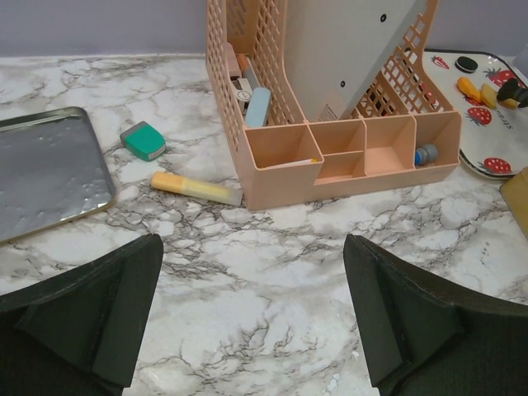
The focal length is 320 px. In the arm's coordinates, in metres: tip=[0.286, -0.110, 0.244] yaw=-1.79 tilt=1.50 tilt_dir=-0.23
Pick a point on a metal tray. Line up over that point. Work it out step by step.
Metal tray: at (55, 179)
Where the gripper would land: (227, 348)
Gap right in the picture ~ -0.232 m
Gap up in the picture ~ 0.190 m
Picture right, in the arm's axes = (cos(yaw), sin(yaw)) = (cos(-1.79), sin(-1.79)) = (-0.217, -0.976)
Picture up, in the arm's axes = (-sin(yaw), cos(yaw)) = (0.976, -0.217)
Move = gap right * picture right + gap up * picture up = -0.232 * (-0.217, -0.976) + 0.190 * (0.976, -0.217) = (0.236, 0.185) m
Target = tip + move = (0.286, -0.110) + (0.236, 0.185) = (0.522, 0.075) m
Length of the move = sqrt(0.236**2 + 0.185**2) = 0.300 m
Lined up already (within 0.02 m)? 0.300 >= 0.02, so no
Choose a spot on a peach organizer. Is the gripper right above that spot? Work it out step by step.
Peach organizer: at (364, 153)
Where the gripper would land: (227, 348)
Gap right in the picture ~ 0.163 m
Gap up in the picture ~ 0.232 m
Picture right, in the arm's axes = (cos(yaw), sin(yaw)) = (cos(-1.79), sin(-1.79)) = (-0.217, -0.976)
Picture up, in the arm's axes = (-sin(yaw), cos(yaw)) = (0.976, -0.217)
Move = gap right * picture right + gap up * picture up = 0.163 * (-0.217, -0.976) + 0.232 * (0.976, -0.217) = (0.191, -0.209) m
Target = tip + move = (0.286, -0.110) + (0.191, -0.209) = (0.477, -0.319) m
Length of the move = sqrt(0.191**2 + (-0.209)**2) = 0.283 m
Lined up (within 0.02 m)? 0.283 >= 0.02, so no
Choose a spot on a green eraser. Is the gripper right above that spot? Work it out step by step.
Green eraser: at (142, 139)
Where the gripper would land: (227, 348)
Gap right in the picture ~ -0.135 m
Gap up in the picture ~ 0.256 m
Picture right, in the arm's axes = (cos(yaw), sin(yaw)) = (cos(-1.79), sin(-1.79)) = (-0.217, -0.976)
Picture up, in the arm's axes = (-sin(yaw), cos(yaw)) = (0.976, -0.217)
Move = gap right * picture right + gap up * picture up = -0.135 * (-0.217, -0.976) + 0.256 * (0.976, -0.217) = (0.279, 0.076) m
Target = tip + move = (0.286, -0.110) + (0.279, 0.076) = (0.565, -0.034) m
Length of the move = sqrt(0.279**2 + 0.076**2) = 0.289 m
Lined up (within 0.02 m)? 0.289 >= 0.02, so no
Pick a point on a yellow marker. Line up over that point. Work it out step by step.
Yellow marker: at (167, 181)
Where the gripper would land: (227, 348)
Gap right in the picture ~ -0.090 m
Gap up in the picture ~ 0.191 m
Picture right, in the arm's axes = (cos(yaw), sin(yaw)) = (cos(-1.79), sin(-1.79)) = (-0.217, -0.976)
Picture up, in the arm's axes = (-sin(yaw), cos(yaw)) = (0.976, -0.217)
Move = gap right * picture right + gap up * picture up = -0.090 * (-0.217, -0.976) + 0.191 * (0.976, -0.217) = (0.206, 0.046) m
Target = tip + move = (0.286, -0.110) + (0.206, 0.046) = (0.492, -0.064) m
Length of the move = sqrt(0.206**2 + 0.046**2) = 0.211 m
Lined up already (within 0.02 m)? 0.211 >= 0.02, so no
